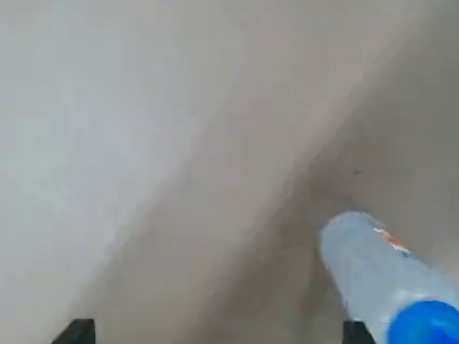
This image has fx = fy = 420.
Exercise: find the lateral displacement from the fingertips to the blue cap at pixel <430, 339>.
A: 13.4 centimeters right
B: 13.4 centimeters left
=> A
Along the gripper's forward direction, how far do the fingertips have left to the blue cap at pixel <430, 339>?
A: 21.0 centimeters
B: 12.3 centimeters
=> B
how far is the blue cap at pixel <430, 339> off the gripper line vertically in the hand cam
A: 6.6 centimeters down
B: 6.6 centimeters up
=> A
